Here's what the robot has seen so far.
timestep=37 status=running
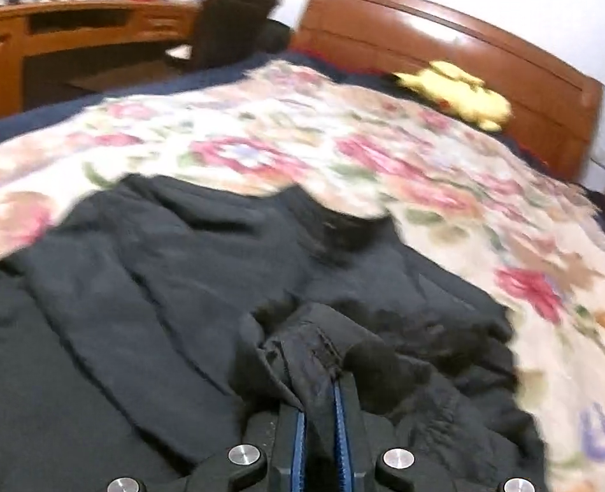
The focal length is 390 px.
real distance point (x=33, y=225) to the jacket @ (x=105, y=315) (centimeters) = 20.3
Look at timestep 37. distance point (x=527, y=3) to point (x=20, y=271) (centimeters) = 203.5
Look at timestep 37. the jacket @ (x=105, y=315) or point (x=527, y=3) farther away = point (x=527, y=3)
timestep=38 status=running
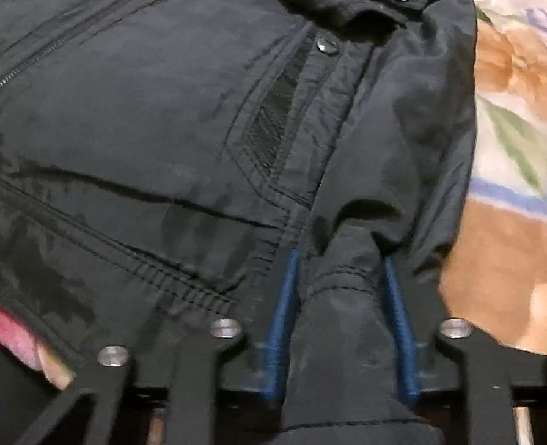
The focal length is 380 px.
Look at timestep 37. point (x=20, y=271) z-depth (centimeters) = 29.9
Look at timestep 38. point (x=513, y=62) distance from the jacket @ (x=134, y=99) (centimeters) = 29.7
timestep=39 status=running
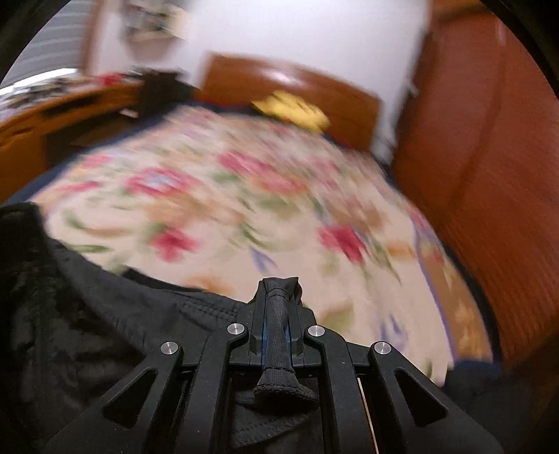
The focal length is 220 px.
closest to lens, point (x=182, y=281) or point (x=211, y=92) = point (x=182, y=281)
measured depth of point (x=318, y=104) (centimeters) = 140.2
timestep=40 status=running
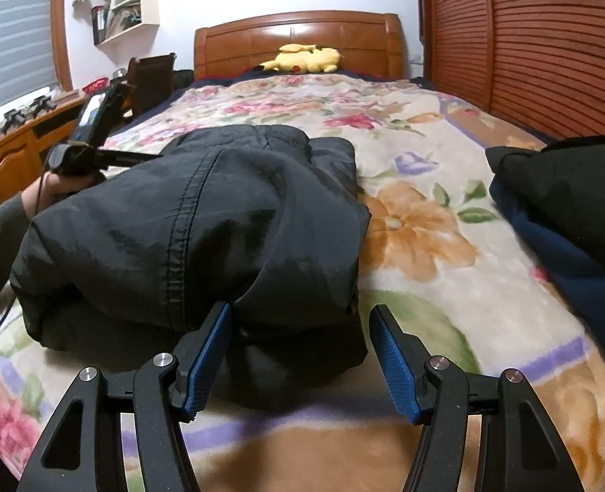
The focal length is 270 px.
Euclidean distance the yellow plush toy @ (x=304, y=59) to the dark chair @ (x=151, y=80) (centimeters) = 90.0
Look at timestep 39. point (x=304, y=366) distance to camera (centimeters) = 6.5
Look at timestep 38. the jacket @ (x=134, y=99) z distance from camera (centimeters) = 15.4
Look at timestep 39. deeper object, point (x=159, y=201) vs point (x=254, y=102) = point (x=254, y=102)
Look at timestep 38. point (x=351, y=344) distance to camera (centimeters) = 9.4
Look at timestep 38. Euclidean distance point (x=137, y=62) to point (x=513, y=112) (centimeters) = 23.8
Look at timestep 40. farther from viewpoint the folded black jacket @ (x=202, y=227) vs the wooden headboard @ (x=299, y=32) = wooden headboard
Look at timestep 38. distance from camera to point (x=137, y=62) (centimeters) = 17.1
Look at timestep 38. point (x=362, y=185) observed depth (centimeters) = 13.5
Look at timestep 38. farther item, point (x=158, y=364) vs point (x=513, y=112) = point (x=513, y=112)
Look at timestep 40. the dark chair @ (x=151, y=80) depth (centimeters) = 115.8
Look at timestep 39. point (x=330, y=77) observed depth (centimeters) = 131.8
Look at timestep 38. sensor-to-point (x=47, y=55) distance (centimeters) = 17.5
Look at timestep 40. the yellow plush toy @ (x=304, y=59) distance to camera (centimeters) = 134.1
